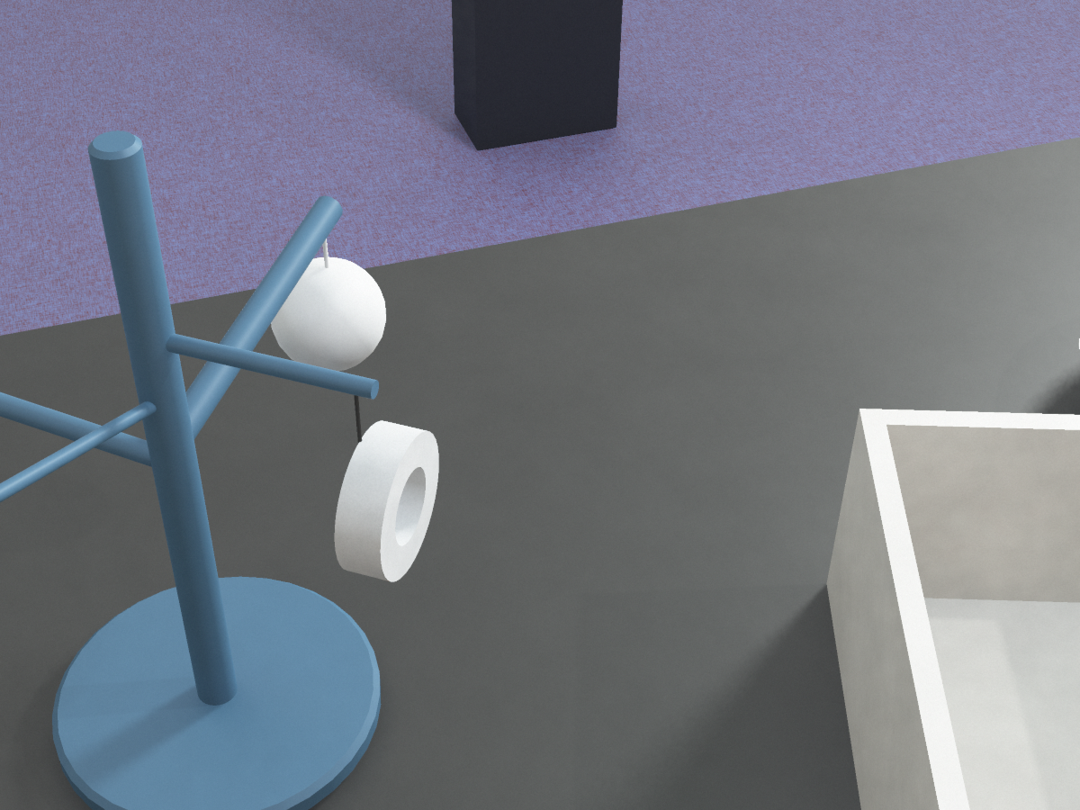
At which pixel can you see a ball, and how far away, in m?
(331, 316), 0.737 m

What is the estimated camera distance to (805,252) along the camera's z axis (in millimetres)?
1048

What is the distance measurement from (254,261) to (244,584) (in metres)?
1.848

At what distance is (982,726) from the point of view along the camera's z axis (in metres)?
0.738

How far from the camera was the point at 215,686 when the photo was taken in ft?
2.362

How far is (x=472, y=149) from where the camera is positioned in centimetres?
286.1

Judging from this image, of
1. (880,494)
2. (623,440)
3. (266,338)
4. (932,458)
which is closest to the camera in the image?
(880,494)

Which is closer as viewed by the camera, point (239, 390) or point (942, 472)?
point (942, 472)

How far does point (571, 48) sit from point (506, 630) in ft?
7.014

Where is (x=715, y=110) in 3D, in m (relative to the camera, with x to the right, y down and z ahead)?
(0.339, -0.568, 2.984)

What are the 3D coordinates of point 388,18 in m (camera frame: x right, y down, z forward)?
(-0.320, -0.816, 3.268)

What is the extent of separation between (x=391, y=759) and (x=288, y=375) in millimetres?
227

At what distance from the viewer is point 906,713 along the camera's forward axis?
61.9 centimetres

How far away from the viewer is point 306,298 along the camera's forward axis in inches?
29.07

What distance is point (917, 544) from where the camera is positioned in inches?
30.59

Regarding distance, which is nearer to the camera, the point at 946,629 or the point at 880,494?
the point at 880,494

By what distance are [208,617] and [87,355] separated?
319 mm

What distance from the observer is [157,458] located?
0.629 meters
